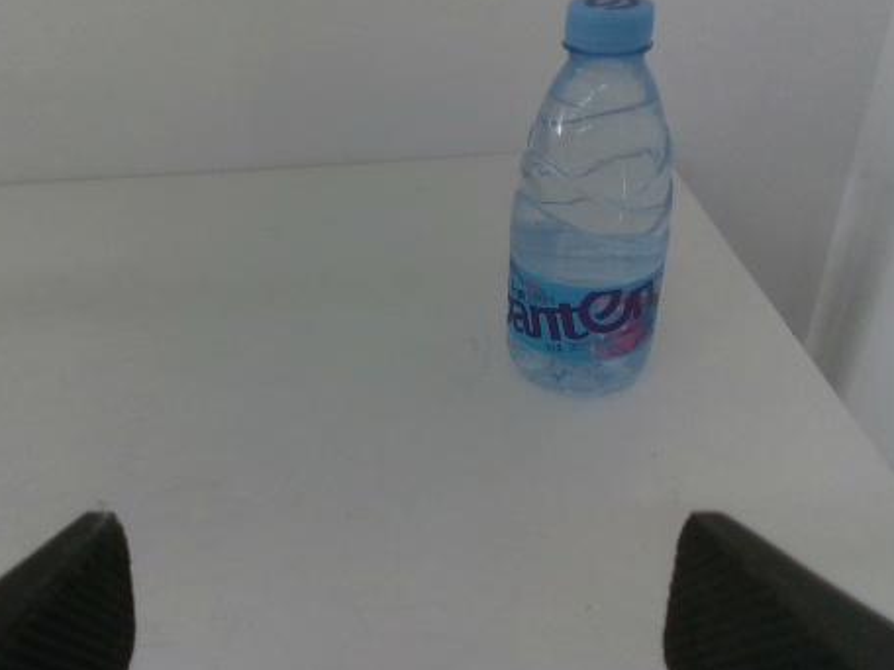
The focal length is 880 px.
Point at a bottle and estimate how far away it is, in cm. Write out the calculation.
Location: (591, 218)
Edge pixels: (520, 186), (670, 201)
Apparent size = √((670 − 520)² + (201 − 186)²) = 151 px
Physical size ≈ 6.1 cm
Distance = focal length × physical size ÷ apparent size = 880 × 6.1 ÷ 151 = 35.5 cm
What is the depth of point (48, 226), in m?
0.582
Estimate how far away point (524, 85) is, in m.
0.610
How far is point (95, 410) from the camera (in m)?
0.417
